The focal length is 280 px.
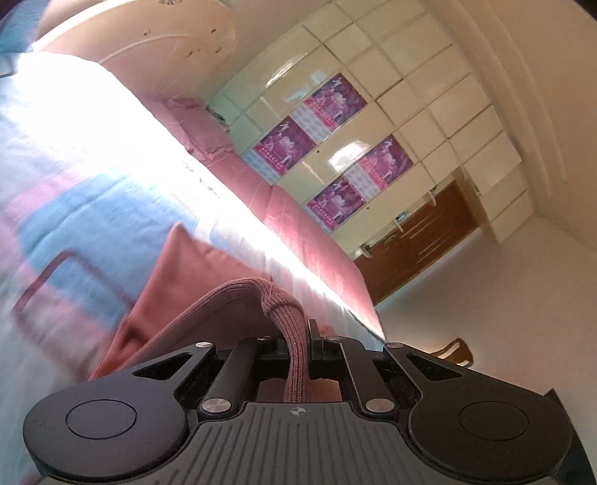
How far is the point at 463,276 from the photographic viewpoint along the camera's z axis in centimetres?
308.5

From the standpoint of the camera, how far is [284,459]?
4.5 centimetres

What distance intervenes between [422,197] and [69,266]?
3.234 m

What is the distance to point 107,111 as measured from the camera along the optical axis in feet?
1.152

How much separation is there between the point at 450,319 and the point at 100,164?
3407 millimetres

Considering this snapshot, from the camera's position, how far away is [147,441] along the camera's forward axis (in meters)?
0.044

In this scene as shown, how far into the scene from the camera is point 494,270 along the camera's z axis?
2768mm

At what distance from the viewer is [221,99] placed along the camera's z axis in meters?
2.112

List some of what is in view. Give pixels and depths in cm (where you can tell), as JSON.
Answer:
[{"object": "small pink garment", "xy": [187, 276], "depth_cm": 31.2}, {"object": "wooden door", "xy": [422, 239], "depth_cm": 332.5}, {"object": "pink quilt", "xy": [299, 224]}]

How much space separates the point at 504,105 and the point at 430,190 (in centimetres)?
128.7

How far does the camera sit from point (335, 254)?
2.048 metres

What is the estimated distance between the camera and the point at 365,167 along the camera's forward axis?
2.482 m

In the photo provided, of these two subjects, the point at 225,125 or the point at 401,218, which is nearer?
the point at 225,125

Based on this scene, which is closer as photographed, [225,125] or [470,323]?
[225,125]

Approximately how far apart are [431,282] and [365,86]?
2.551m

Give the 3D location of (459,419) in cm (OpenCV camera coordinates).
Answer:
(3.8, 3.7, 5.1)

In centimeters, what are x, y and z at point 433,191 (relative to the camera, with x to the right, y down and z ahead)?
(153.0, -79.8, 287.7)

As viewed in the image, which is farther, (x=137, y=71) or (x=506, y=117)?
(x=506, y=117)
